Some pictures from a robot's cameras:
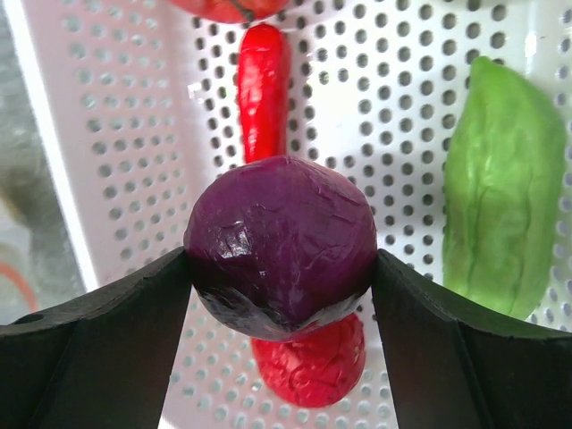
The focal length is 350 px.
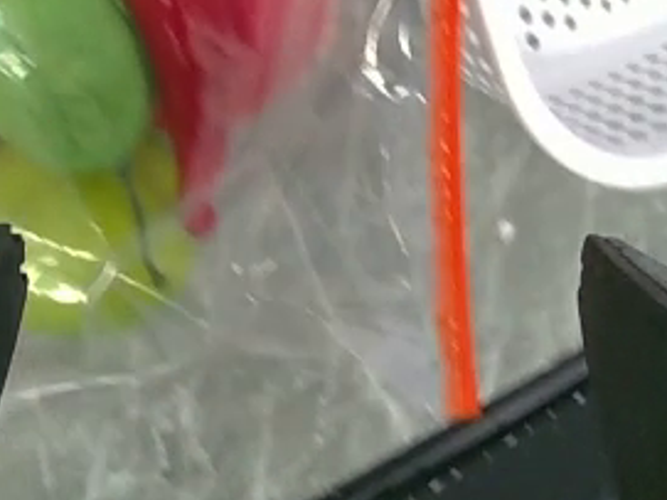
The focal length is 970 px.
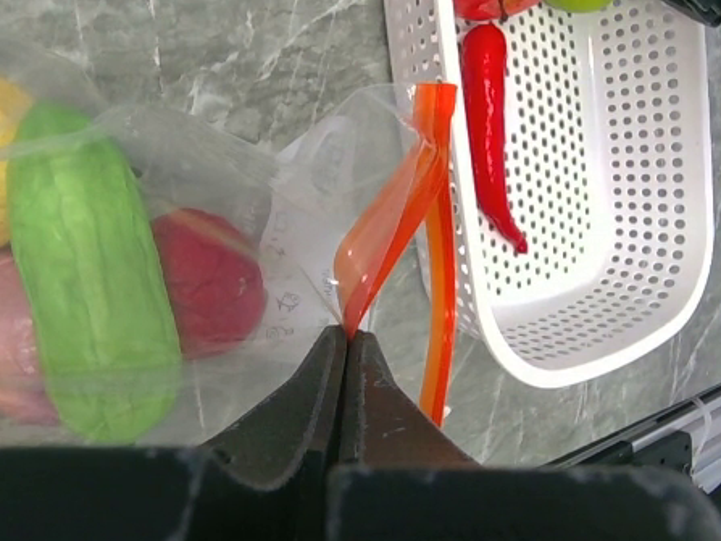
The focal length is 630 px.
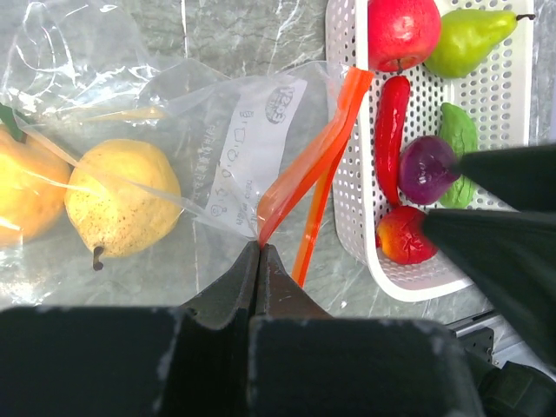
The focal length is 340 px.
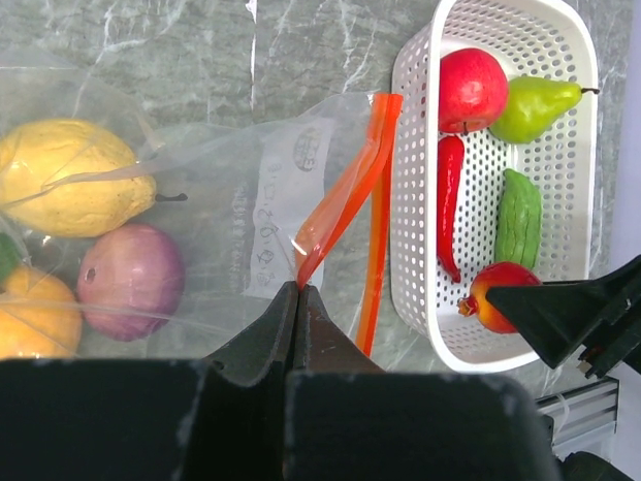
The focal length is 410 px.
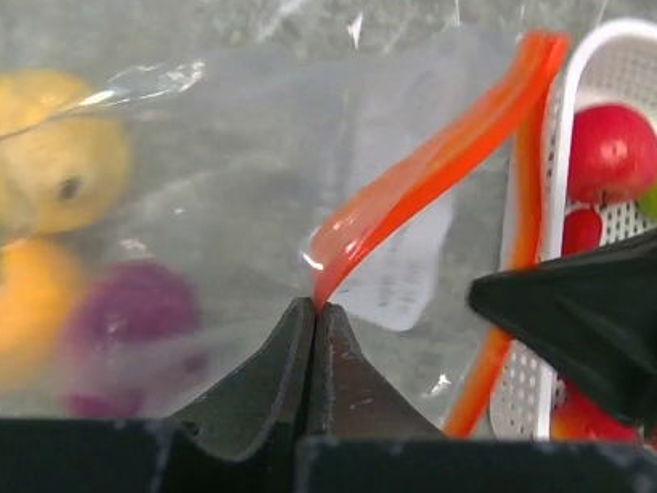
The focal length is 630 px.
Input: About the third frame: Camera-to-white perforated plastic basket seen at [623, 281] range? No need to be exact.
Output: 19 inches.
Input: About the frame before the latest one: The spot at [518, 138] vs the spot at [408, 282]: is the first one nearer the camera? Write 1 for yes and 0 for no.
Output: 0
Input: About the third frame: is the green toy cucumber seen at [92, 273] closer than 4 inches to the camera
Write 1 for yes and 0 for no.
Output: 0
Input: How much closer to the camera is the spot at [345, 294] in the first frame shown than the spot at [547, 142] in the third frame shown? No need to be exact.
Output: 14 inches.
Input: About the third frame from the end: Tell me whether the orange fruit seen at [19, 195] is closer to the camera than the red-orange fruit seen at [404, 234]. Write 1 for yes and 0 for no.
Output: 1
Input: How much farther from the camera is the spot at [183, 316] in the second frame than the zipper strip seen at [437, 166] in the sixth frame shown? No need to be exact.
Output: 8 inches.
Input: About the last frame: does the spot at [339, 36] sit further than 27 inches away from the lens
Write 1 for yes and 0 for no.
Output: 0
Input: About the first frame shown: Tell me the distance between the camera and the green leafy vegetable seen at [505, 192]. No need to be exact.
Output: 6 inches.
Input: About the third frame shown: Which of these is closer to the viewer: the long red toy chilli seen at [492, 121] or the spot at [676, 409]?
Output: The long red toy chilli seen at [492, 121].
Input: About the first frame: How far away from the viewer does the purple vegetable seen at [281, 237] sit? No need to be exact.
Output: 4 inches.
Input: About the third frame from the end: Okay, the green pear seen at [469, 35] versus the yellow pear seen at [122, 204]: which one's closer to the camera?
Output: The yellow pear.
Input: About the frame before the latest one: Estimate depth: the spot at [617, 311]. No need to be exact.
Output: 10 inches.
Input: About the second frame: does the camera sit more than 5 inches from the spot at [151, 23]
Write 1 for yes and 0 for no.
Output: 1
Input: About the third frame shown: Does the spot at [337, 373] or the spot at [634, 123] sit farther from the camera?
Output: The spot at [634, 123].
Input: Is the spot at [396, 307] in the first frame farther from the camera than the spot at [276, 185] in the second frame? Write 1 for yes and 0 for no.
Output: 0
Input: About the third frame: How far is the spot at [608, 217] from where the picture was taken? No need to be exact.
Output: 20 inches.
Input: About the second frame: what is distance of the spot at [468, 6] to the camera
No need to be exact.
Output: 12 inches.
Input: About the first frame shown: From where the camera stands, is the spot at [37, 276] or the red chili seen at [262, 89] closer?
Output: The red chili seen at [262, 89].
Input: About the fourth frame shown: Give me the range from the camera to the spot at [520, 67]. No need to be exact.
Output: 15 inches.
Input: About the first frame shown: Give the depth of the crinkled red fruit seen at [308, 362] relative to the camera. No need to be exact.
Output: 7 inches.
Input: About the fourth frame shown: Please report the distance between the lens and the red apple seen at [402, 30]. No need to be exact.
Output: 12 inches.
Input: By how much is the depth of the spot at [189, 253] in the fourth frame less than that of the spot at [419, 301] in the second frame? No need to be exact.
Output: 4 inches.
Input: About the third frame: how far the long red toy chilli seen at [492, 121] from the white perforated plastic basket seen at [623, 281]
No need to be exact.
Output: 7 inches.
